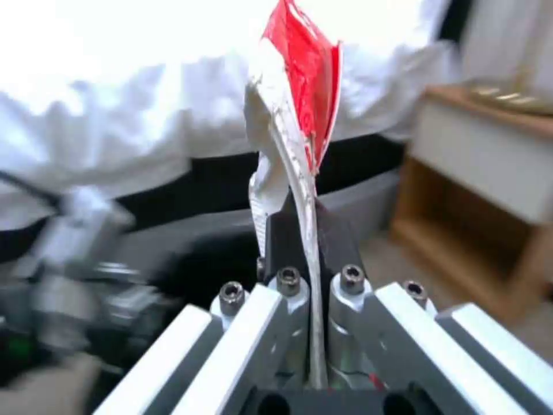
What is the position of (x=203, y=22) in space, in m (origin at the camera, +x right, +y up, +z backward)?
(-0.150, 0.283, -0.567)

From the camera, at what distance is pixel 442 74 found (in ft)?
3.443

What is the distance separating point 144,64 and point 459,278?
93.9 cm

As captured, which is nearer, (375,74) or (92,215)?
(92,215)

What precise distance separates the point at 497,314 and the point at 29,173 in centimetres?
112.3

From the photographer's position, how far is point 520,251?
3.066 ft

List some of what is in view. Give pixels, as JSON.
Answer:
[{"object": "crushed red-and-white packet", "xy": [299, 109]}]

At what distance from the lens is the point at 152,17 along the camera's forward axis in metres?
0.521

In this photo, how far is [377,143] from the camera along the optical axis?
95.8 cm

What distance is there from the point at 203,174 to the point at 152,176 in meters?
0.140

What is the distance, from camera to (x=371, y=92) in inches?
27.68

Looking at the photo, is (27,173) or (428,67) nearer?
(27,173)

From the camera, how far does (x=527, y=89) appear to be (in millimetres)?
828

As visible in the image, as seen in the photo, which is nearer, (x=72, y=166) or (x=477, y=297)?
(x=72, y=166)

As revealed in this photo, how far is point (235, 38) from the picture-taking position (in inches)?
23.59

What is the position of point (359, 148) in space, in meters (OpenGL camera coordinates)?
(0.268, 0.145, -0.920)

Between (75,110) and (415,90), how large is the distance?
94.2 centimetres

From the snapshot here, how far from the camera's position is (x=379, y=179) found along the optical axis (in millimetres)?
1011
